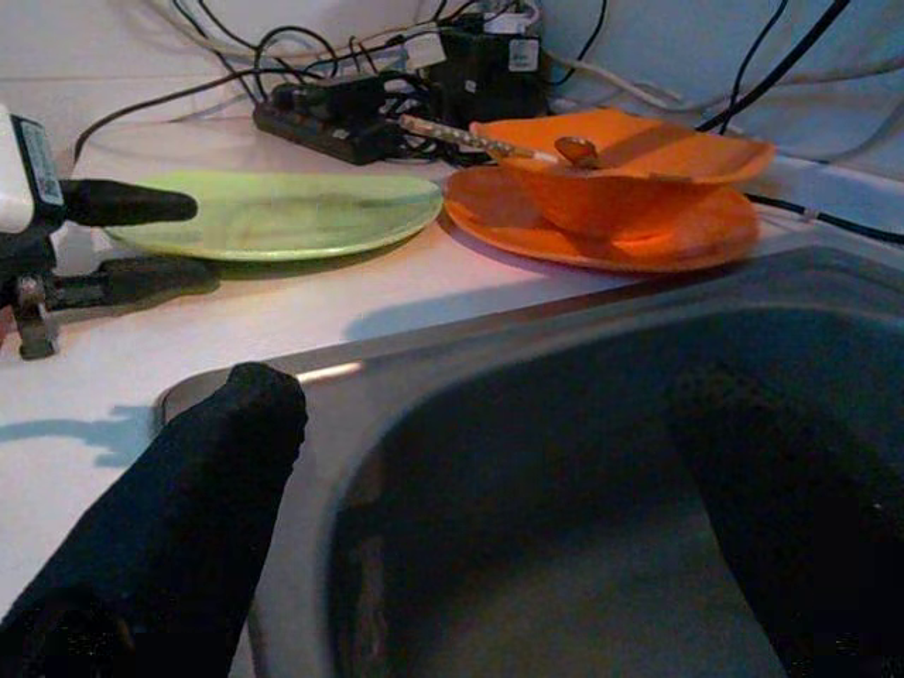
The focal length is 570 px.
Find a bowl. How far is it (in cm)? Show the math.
Position in the image: (623, 198)
Edge pixels: (512, 174), (756, 174)
Size in the image = 756 - 512 = 244 px
Actual size ≈ 14.4 cm
Distance from the camera = focal length × actual size / size in the image = 570 × 14.4 / 244 = 33.6 cm
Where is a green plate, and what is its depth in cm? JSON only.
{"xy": [256, 218], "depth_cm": 41.0}
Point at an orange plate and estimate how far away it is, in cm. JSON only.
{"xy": [714, 233], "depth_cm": 37.5}
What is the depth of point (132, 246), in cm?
33.5
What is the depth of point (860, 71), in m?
0.384
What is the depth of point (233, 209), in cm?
42.3
